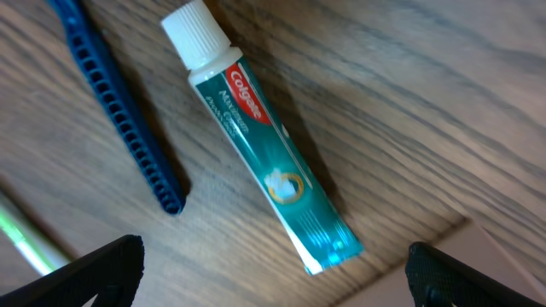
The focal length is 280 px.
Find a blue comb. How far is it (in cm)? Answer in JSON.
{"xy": [128, 119], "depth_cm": 11.4}
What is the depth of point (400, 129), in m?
0.123
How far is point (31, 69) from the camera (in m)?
0.115
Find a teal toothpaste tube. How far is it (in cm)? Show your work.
Location: (264, 144)
Opposite edges: (237, 151), (281, 123)
Apparent size = √((281 − 237)² + (151 − 123)²) = 52 px
True size ≈ 2.0 cm
Depth = focal length × true size / apparent size = 280 × 2.0 / 52 = 10.8 cm
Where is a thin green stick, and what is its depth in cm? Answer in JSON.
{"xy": [26, 235], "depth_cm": 14.7}
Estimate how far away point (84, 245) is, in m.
0.162
